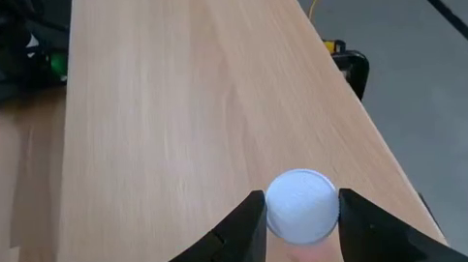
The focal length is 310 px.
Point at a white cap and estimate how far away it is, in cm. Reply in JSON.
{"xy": [301, 193], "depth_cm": 11.1}
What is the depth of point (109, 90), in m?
0.222
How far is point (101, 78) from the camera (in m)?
0.228
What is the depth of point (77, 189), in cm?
18.1
